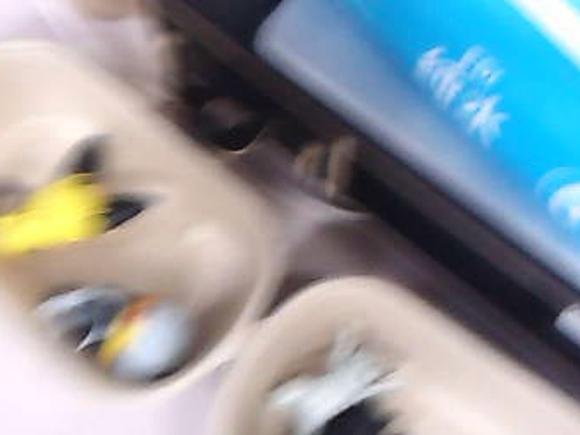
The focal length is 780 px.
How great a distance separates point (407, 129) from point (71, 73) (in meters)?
0.184

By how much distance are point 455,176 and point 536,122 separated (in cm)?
4.1

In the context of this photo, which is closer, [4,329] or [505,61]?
[505,61]

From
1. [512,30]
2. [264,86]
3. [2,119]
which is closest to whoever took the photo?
[512,30]

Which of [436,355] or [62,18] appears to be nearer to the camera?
[436,355]

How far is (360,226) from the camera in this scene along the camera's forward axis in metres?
0.399

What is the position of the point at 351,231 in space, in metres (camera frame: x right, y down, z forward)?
(0.032, 0.007, 0.398)

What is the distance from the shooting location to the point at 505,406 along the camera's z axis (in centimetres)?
35.0

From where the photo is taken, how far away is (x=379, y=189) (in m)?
0.353

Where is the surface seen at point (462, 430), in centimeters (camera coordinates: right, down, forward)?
(8.1, 10.0, 36.9)

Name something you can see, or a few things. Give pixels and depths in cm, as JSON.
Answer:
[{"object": "grey-and-black doll", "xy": [327, 422], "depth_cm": 35.2}, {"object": "yellow doll", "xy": [47, 219], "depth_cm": 37.0}]

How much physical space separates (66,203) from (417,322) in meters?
0.172

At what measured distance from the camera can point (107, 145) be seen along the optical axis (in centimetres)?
40.7

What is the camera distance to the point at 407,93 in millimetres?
289

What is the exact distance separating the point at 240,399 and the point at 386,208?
10.7 centimetres

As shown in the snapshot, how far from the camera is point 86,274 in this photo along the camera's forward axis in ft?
1.274

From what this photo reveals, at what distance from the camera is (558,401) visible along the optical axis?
327 mm

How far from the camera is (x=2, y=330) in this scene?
0.382 metres
